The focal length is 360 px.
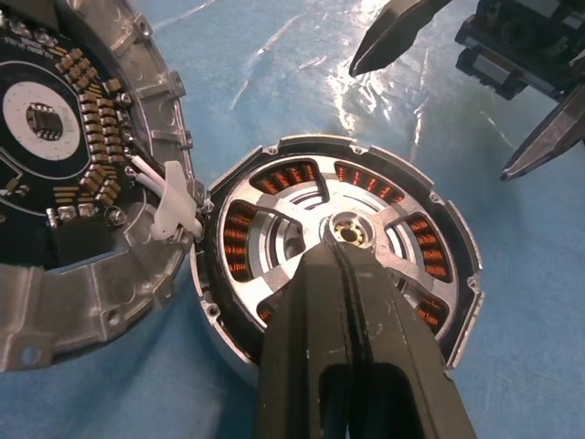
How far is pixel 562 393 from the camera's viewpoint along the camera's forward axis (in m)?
0.146

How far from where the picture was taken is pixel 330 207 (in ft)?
0.399

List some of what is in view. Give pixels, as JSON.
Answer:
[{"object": "spoked rotor", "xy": [340, 239]}]

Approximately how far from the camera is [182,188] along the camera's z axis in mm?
108

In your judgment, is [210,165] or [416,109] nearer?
[210,165]

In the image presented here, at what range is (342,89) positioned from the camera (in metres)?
0.228

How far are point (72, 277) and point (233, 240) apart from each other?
0.048 meters

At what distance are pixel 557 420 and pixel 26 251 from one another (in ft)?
0.611

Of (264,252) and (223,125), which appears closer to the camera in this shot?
(264,252)

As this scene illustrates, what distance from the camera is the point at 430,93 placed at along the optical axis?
0.251 meters

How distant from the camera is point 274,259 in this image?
0.114 m

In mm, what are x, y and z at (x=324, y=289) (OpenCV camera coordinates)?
(6, 13, 73)

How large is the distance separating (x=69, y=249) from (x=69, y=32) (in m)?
0.059

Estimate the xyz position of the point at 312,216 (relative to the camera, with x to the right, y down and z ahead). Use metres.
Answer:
(0.006, -0.002, 0.118)

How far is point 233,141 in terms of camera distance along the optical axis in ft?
0.604

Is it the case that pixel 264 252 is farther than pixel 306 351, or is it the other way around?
pixel 264 252

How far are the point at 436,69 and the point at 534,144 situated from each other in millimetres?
162

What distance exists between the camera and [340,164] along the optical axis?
0.446ft
